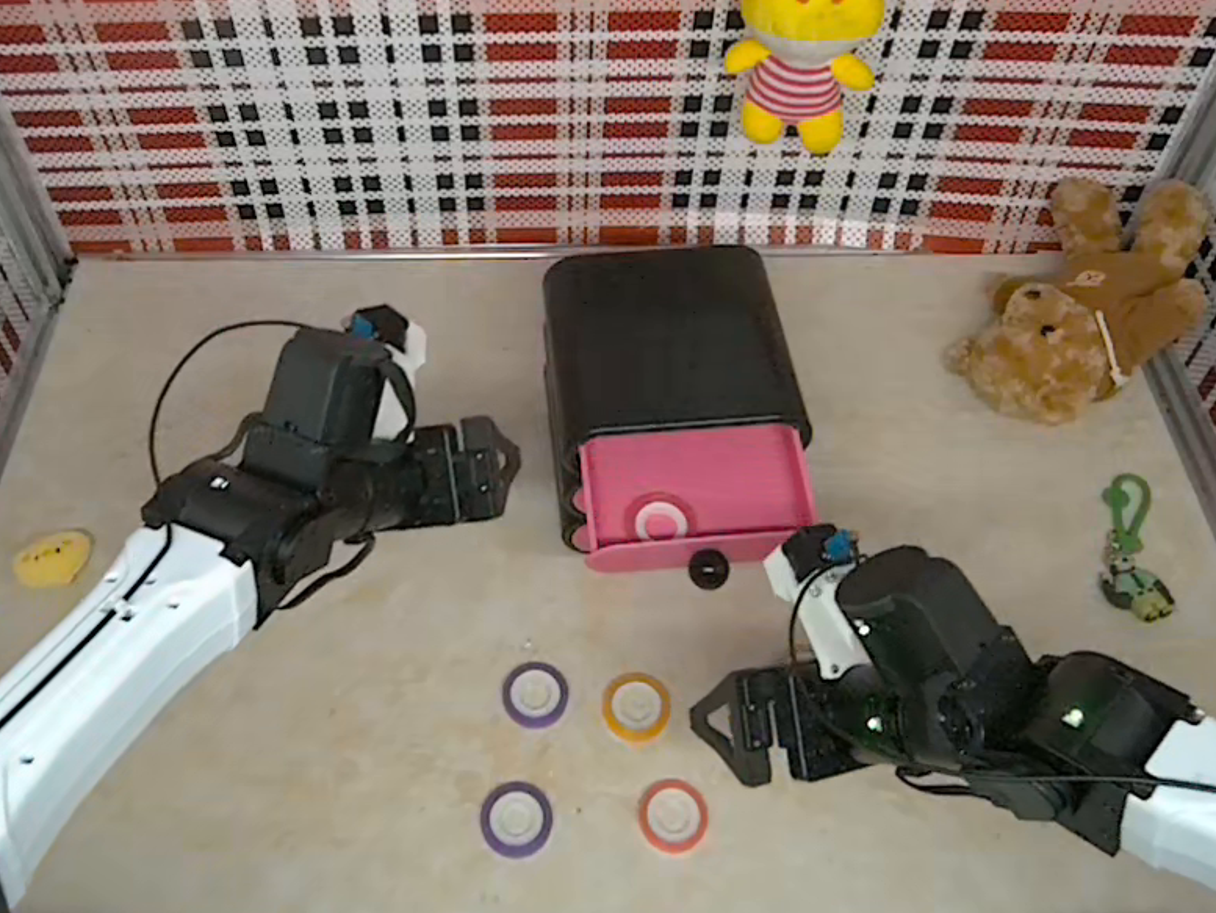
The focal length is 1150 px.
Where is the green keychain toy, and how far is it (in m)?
(1130, 492), 1.050 m
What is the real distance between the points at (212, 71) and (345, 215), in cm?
21.8
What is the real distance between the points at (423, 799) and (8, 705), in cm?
46.7
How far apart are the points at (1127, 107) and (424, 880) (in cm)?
96.8
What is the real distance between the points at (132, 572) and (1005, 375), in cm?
81.7
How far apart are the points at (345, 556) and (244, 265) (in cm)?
65.8
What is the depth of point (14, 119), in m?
1.141
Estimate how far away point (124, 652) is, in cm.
50.4
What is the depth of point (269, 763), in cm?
89.8
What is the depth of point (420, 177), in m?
1.234
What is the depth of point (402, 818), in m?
0.865
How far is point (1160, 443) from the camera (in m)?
1.094
